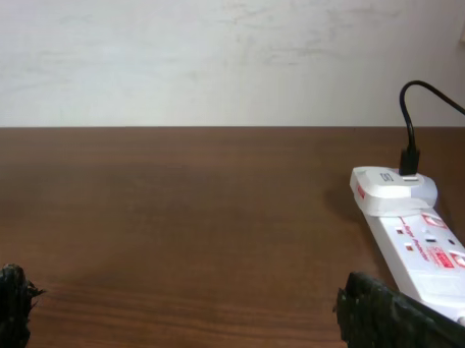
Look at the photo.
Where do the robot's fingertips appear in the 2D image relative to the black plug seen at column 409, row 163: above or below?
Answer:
Below.
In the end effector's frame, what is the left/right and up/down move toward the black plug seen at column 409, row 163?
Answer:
Right by 22.3 cm; down by 6.7 cm.
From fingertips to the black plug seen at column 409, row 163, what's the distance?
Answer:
33.0 cm.
